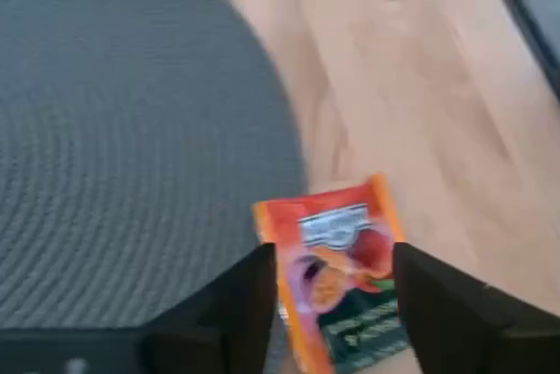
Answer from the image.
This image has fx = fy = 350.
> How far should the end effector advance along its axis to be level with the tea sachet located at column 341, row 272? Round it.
3 centimetres
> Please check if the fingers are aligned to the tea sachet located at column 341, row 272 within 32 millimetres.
Yes
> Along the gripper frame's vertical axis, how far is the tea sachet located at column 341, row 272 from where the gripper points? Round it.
2 centimetres down
